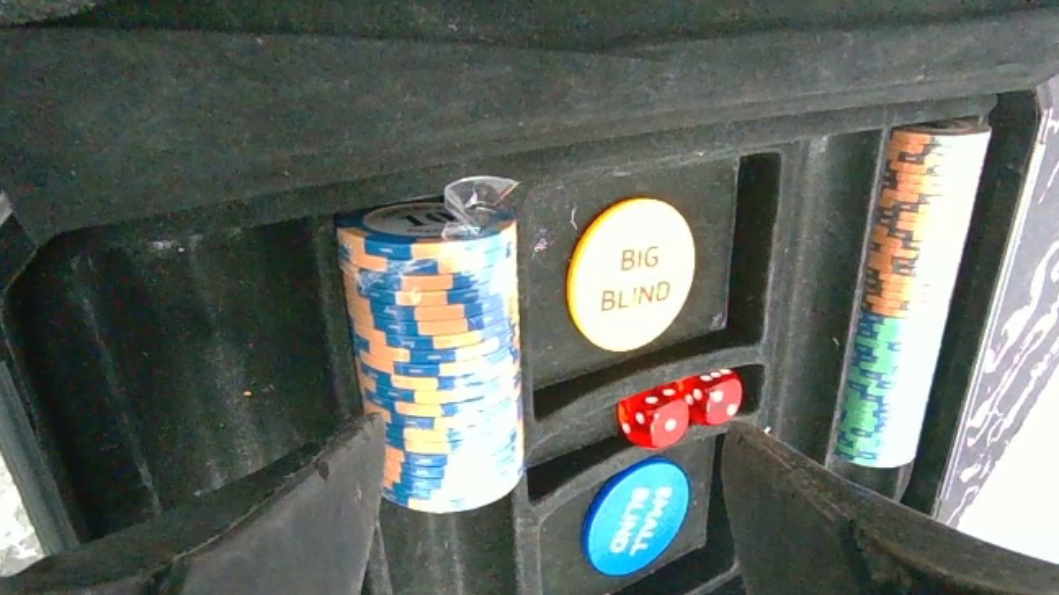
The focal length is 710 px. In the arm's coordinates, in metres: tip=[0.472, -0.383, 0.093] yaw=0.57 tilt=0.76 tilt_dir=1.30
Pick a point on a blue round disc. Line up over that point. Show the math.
Blue round disc: at (638, 510)
Where the gripper would land: (501, 402)
Offset right in the image ~ 0.077 m
Offset up in the image ~ -0.082 m
Image right, in the arm's axes = (cos(yaw), sin(yaw)) = (cos(0.57), sin(0.57)) = (0.842, 0.540)
Image up, in the arm's axes = (-sin(yaw), cos(yaw)) = (-0.540, 0.842)
Move = offset right * image right + offset up * image up = 0.077 * (0.842, 0.540) + (-0.082) * (-0.540, 0.842) = (0.109, -0.027) m
New position = tip + move = (0.472, -0.383) + (0.109, -0.027) = (0.581, -0.410) m
Length of the move = sqrt(0.109**2 + (-0.027)**2) = 0.112 m
Already lined up (within 0.02 m)? 0.112 >= 0.02, so no
